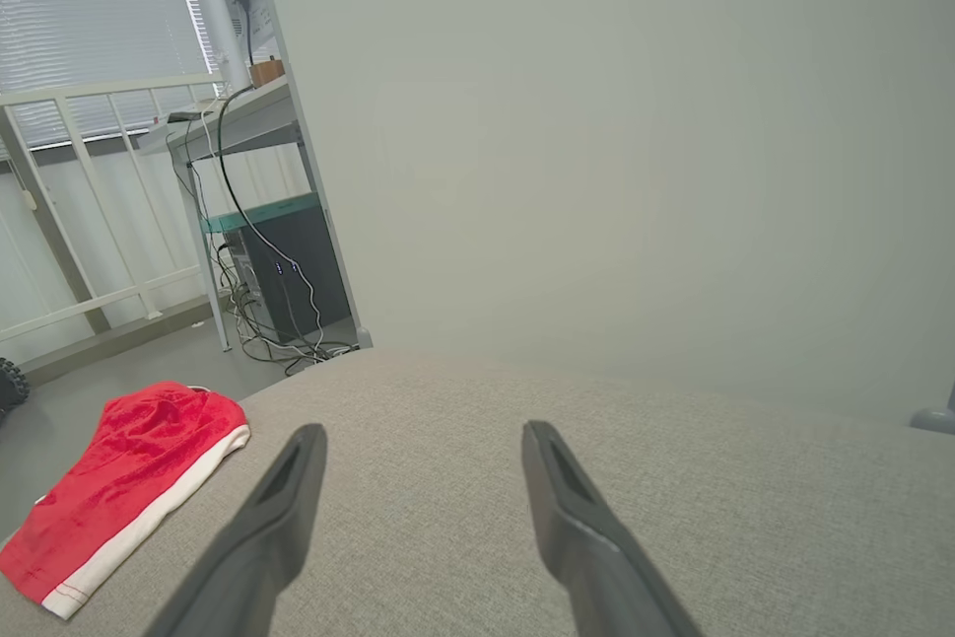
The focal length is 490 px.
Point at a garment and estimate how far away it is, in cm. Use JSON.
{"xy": [170, 432], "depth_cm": 45.5}
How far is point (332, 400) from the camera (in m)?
0.498
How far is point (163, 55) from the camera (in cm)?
215.9
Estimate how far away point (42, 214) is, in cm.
197.4
